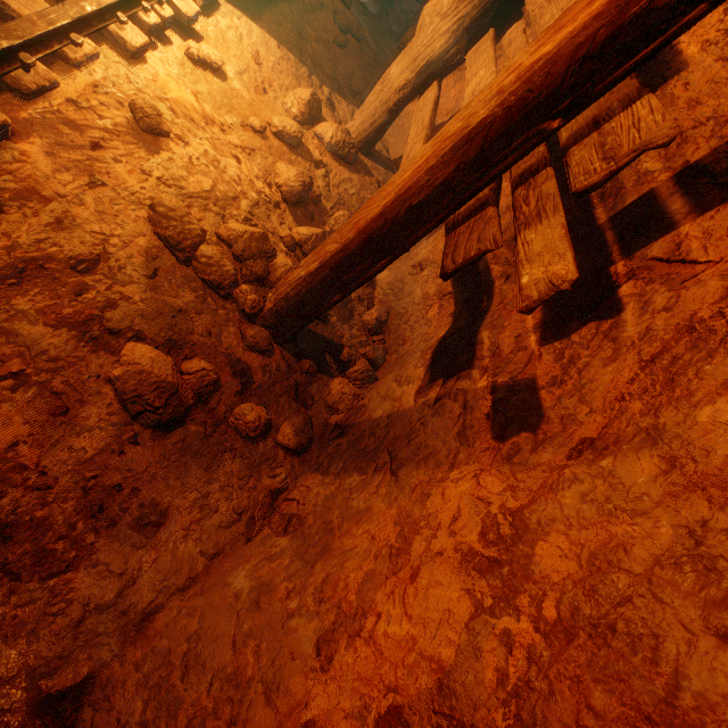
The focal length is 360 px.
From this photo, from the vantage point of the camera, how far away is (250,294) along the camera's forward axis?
215 cm

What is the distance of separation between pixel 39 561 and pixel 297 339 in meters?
1.65

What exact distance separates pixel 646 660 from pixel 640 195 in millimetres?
1678

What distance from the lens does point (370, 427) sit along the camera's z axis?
2.10m

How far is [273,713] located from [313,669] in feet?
0.46

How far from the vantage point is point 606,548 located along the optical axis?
0.90 m

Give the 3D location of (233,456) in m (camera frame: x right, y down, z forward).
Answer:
(-0.70, 0.50, 1.96)

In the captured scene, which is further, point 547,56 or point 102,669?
point 102,669

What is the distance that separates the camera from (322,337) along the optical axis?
8.89 ft

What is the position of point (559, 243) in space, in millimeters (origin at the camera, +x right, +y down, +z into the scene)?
(537, -330, 1002)

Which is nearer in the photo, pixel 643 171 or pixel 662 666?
pixel 662 666

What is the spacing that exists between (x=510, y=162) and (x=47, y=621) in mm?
2301

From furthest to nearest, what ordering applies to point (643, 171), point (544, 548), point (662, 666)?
point (643, 171) → point (544, 548) → point (662, 666)

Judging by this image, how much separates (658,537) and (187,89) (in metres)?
3.61

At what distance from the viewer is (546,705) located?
77 centimetres

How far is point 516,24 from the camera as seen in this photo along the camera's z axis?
92.0 inches

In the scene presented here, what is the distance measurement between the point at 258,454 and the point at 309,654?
1.10m

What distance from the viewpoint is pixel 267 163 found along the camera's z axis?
115 inches

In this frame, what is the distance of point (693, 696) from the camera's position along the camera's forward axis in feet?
2.12

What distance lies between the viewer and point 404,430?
73.2 inches

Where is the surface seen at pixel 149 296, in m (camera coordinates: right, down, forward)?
(-1.10, -0.35, 1.87)

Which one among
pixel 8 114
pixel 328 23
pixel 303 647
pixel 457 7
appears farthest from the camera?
pixel 328 23
